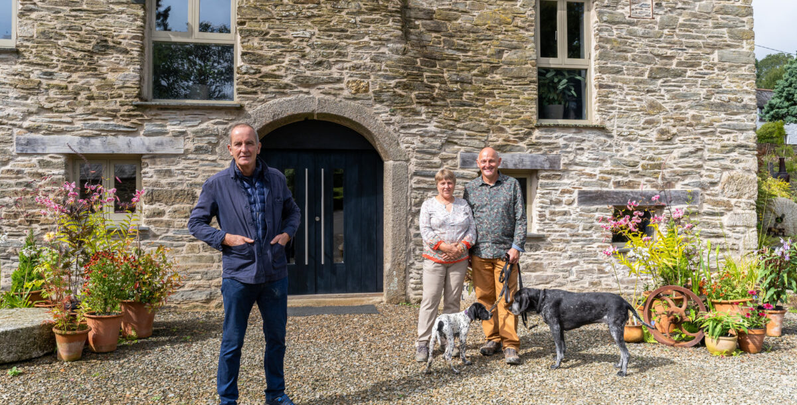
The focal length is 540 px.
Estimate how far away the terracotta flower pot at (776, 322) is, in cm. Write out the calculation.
Opposite edges: (775, 309), (775, 336)
Actual size ≈ 26.3 cm
Size in the image = 336 - 309 = 27 px
Distance = focal length · actual size / size in the image = 540 · 26.3 / 27 = 526.0 cm
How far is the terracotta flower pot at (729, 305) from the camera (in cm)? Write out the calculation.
Opposite edges: (710, 301), (753, 299)
Actual size ≈ 37.3 cm
Size in the image = √((753 - 710)² + (301 - 299)²) = 43 px
Distance = focal length · actual size / size in the image = 540 · 37.3 / 43 = 468.4 cm
